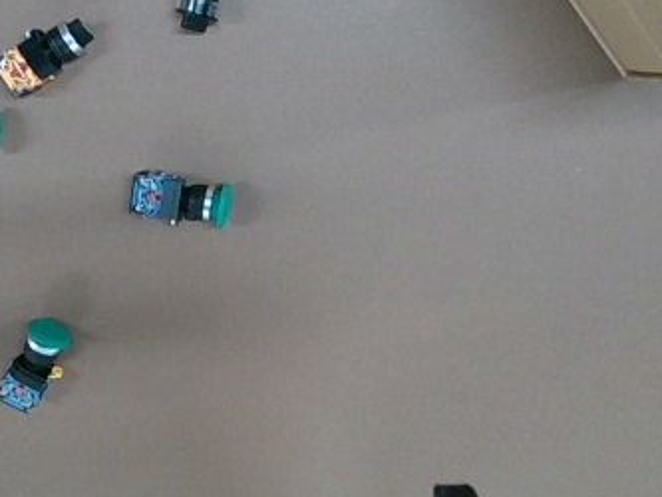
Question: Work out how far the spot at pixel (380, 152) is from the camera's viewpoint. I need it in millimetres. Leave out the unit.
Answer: 637

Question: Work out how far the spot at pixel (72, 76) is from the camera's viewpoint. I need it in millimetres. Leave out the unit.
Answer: 603

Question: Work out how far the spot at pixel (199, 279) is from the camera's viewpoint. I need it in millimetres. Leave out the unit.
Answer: 654

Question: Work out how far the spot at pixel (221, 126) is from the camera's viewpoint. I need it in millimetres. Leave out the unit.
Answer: 622

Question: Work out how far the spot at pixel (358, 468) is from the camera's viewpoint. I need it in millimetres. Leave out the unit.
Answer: 710

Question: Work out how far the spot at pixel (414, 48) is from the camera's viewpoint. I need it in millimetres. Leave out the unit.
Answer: 618

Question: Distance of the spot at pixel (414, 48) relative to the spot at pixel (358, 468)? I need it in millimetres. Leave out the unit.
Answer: 372

